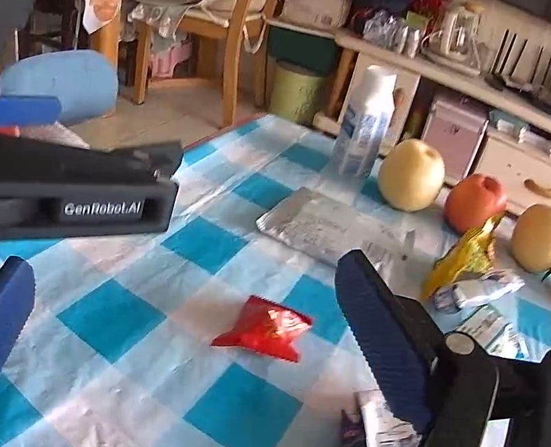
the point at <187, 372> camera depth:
252 millimeters
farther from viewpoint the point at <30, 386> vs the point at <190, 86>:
the point at <190, 86>
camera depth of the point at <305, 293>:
338 millimeters
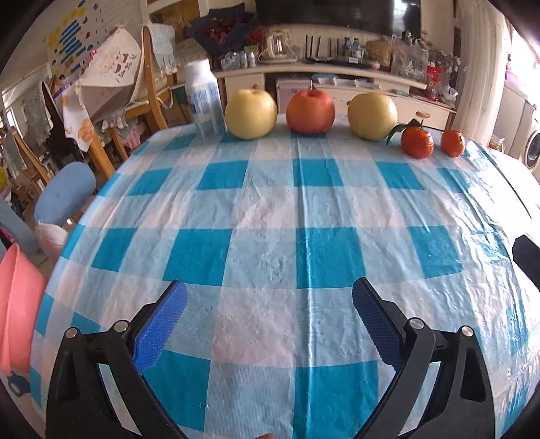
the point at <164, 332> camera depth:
78 millimeters
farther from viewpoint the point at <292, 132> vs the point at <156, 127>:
the point at <156, 127>
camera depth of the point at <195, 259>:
169 millimeters
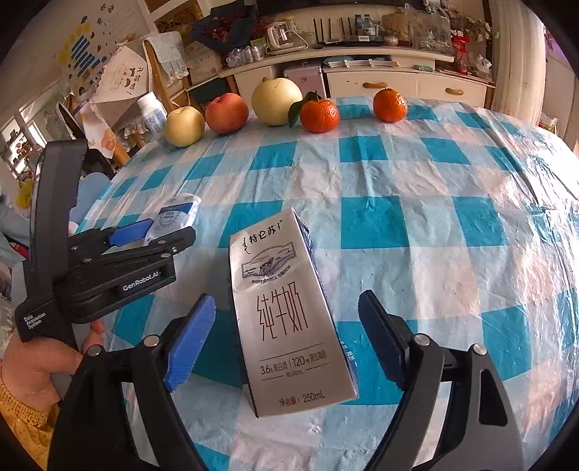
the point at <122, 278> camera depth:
100 millimeters
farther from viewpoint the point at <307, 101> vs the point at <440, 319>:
the point at <307, 101>
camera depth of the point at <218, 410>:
114 millimeters
